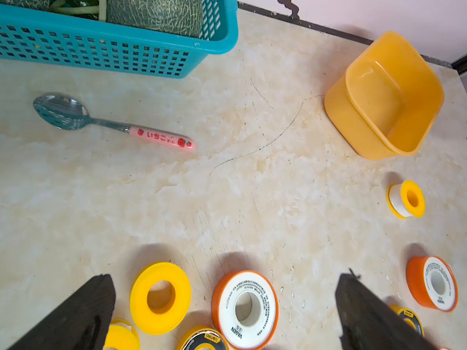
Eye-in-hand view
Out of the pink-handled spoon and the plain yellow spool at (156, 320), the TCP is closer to the plain yellow spool.
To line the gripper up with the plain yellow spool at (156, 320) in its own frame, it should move 58 mm left and 139 mm down.
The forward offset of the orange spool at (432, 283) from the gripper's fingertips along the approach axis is 175 mm.
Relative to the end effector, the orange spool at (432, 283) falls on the right.
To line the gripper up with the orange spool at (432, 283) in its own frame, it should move 319 mm right and 234 mm down.
